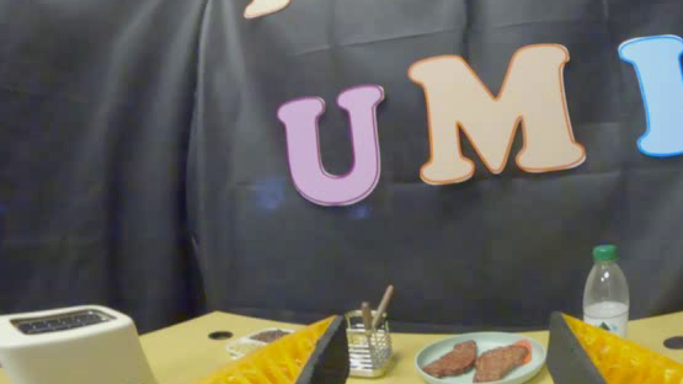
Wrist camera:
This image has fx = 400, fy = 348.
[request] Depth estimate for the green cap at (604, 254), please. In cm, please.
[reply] Roughly 43.5 centimetres.
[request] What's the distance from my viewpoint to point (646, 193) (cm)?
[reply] 68.6 centimetres.
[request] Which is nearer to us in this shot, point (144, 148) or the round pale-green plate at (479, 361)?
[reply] The round pale-green plate at (479, 361) is the nearer one.
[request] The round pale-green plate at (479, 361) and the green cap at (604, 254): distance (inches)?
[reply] About 11.1 inches, straight-line.
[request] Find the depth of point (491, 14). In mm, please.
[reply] About 864 millimetres.
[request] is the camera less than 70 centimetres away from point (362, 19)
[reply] No.
